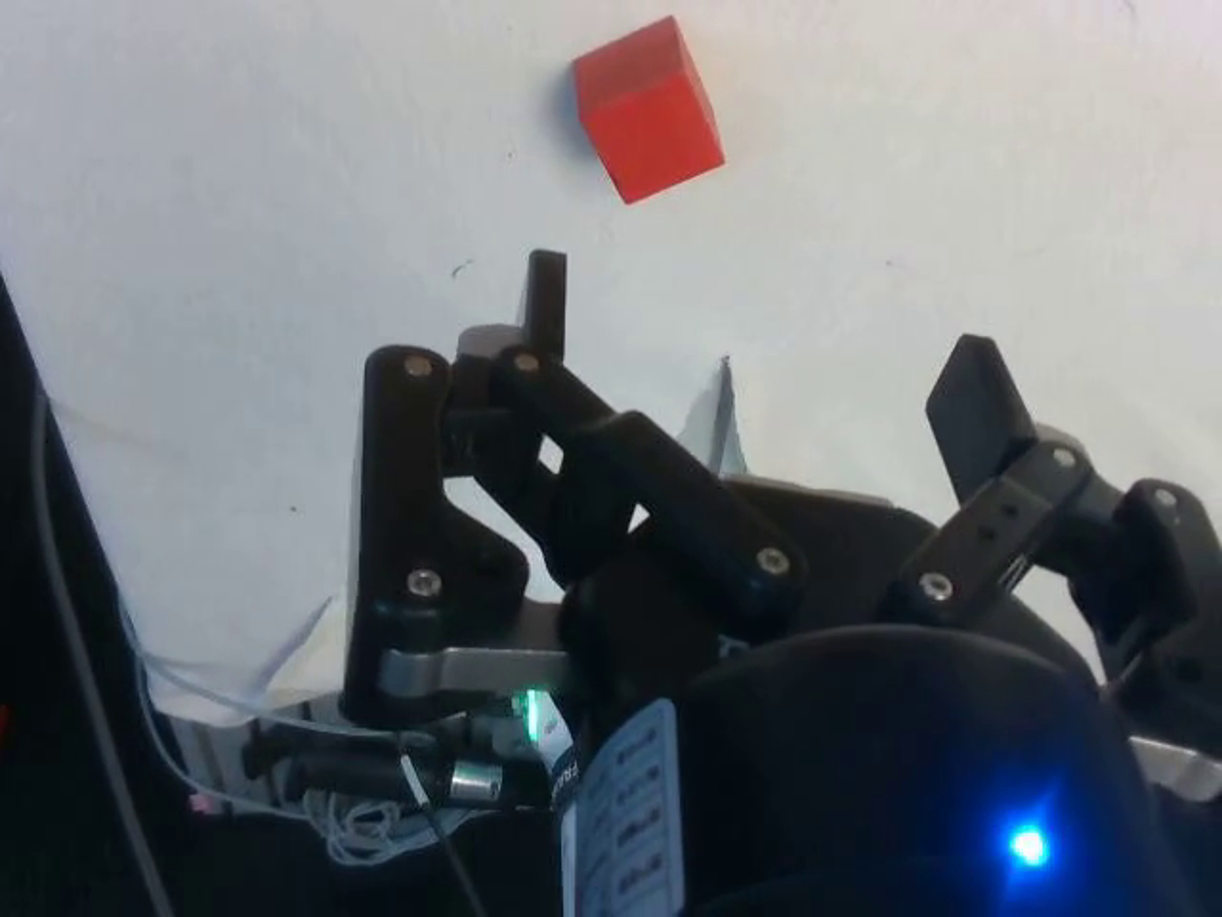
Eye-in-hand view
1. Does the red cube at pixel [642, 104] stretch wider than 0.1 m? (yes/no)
no
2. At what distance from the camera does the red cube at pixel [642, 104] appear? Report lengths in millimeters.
Approximately 488 mm.
